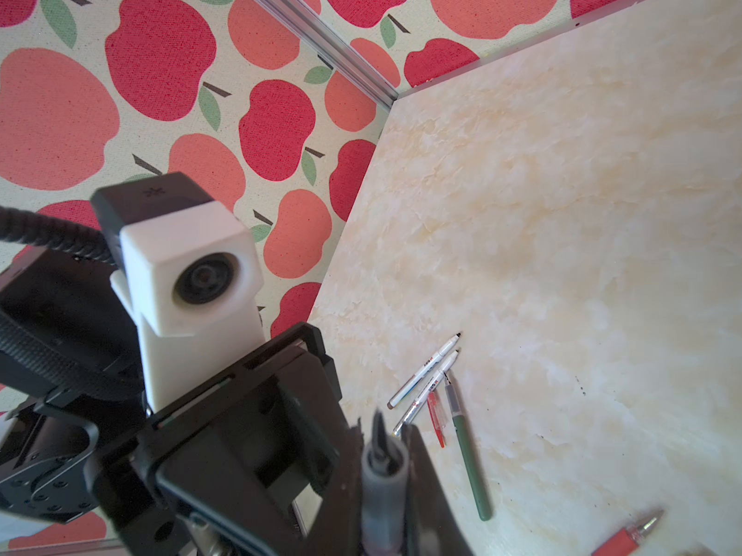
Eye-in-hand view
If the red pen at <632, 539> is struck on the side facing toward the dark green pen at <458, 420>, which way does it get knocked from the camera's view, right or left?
Right
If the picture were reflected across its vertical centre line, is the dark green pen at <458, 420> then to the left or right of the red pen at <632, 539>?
Right
